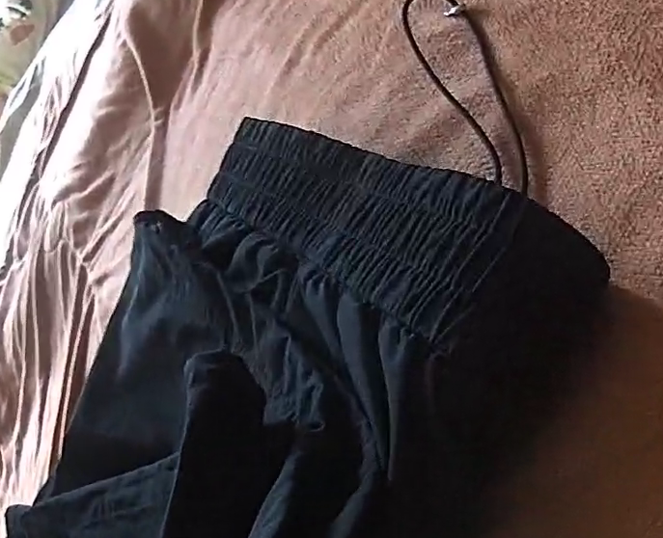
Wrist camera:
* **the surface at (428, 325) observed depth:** 11.3cm.
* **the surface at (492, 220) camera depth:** 11.4cm.
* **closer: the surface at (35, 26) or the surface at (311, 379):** The surface at (311, 379).
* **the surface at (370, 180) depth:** 14.3cm.
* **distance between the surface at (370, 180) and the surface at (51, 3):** 151.3cm.
